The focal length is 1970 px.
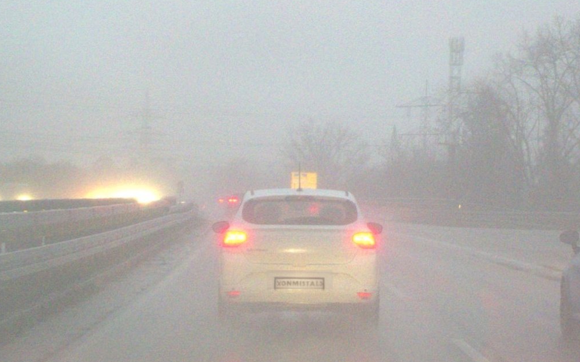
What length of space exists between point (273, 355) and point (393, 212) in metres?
1.86

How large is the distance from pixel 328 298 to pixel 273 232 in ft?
2.84

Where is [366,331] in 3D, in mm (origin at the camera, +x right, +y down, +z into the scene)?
(760, 1485, 19609)

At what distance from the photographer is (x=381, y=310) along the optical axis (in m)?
19.6

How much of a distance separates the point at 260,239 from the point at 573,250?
3826 millimetres

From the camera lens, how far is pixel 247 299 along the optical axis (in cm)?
1960

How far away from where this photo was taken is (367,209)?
19.7m

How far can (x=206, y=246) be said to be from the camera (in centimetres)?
1951

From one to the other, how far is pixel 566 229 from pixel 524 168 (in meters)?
0.64

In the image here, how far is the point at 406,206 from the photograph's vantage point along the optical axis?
19660 millimetres

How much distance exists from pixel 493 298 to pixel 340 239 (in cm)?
289

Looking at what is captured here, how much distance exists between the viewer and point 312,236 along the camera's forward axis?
19.6 meters

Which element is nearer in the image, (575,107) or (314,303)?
(575,107)

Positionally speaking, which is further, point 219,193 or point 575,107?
point 219,193

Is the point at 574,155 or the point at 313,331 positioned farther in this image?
the point at 313,331

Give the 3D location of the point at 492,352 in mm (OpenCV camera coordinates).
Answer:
(1759, 1476, 17058)

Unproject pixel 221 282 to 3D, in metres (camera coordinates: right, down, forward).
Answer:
(-0.68, 1.00, 19.60)

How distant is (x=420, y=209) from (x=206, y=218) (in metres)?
2.12

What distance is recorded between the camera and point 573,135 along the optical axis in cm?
1713

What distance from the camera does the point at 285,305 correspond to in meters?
19.5

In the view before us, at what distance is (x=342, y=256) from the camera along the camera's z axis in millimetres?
19648
